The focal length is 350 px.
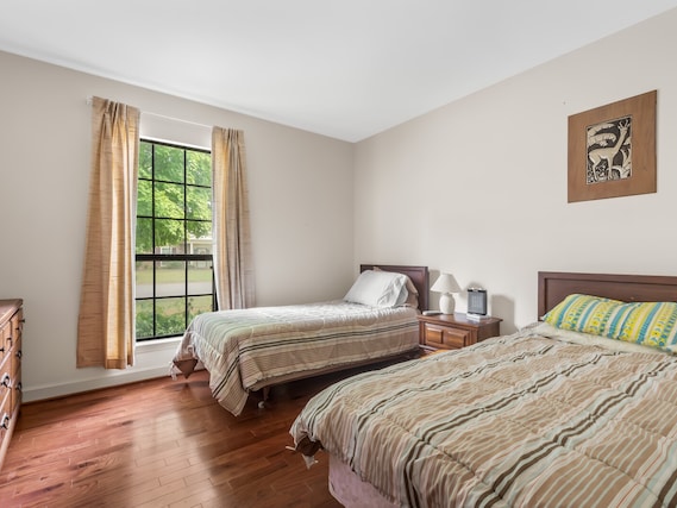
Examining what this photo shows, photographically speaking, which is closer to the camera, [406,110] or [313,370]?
[313,370]

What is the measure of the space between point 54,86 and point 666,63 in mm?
4463

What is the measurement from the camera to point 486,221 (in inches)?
126

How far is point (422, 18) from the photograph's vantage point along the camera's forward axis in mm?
2249

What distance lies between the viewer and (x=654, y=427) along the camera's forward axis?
3.50 feet

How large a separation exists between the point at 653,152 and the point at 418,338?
88.7 inches

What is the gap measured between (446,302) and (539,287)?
76 cm

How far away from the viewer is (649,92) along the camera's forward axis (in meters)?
2.28

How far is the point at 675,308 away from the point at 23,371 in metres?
4.50

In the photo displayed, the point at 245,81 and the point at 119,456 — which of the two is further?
the point at 245,81

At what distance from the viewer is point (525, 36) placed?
2445 millimetres

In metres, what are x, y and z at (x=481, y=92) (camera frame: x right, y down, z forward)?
(1.33, -1.51, 3.24)

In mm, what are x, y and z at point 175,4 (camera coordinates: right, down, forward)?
(-1010, -1547, 2121)

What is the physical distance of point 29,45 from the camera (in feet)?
8.41

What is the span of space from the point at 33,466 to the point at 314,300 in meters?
2.89

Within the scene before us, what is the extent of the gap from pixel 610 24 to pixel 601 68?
269mm

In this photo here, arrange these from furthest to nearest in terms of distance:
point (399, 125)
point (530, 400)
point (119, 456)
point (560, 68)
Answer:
point (399, 125)
point (560, 68)
point (119, 456)
point (530, 400)

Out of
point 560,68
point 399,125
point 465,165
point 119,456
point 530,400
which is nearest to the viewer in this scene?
point 530,400

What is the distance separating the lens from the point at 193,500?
5.42 feet

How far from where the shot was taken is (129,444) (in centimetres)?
214

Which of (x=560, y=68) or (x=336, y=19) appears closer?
(x=336, y=19)

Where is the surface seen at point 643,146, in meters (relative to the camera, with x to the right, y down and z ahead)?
(2.00, -0.70, 2.30)

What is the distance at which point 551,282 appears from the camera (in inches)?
106
